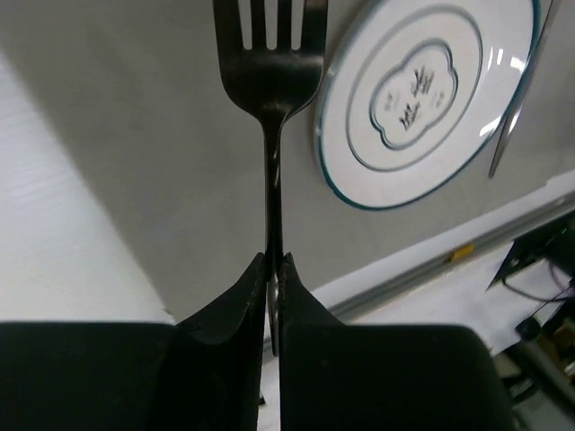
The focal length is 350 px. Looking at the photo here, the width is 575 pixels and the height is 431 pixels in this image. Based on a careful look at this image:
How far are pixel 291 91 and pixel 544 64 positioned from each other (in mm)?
287

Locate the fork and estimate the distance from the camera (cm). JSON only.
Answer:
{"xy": [271, 54], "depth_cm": 11.7}

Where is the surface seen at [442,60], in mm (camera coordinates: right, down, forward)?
(107, -109, 240)

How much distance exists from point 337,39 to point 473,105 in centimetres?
14.6

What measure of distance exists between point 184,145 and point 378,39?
0.13 metres

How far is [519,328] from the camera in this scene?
86.1cm

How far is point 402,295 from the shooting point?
46.0cm

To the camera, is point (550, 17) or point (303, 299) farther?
point (550, 17)

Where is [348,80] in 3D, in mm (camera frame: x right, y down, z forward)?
(37, -84, 214)

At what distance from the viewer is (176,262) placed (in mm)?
251

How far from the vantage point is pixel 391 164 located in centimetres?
28.4

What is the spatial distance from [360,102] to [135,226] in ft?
0.55

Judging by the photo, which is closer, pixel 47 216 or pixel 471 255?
pixel 47 216

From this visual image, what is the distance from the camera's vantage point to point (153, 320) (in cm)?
29.3

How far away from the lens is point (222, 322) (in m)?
0.08

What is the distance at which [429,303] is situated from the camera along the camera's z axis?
1.689 ft

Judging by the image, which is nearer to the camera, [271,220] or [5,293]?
[271,220]

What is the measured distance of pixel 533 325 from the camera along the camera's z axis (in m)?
0.86
